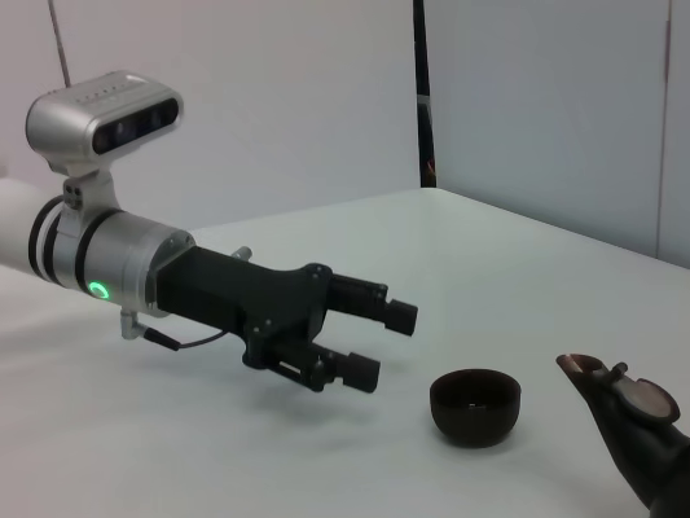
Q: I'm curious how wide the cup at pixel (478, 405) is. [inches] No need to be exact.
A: 2 inches
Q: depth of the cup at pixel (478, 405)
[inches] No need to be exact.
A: 18 inches
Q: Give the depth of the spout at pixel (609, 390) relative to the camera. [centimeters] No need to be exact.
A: 31 centimeters
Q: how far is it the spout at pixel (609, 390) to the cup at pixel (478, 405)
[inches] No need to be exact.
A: 6 inches
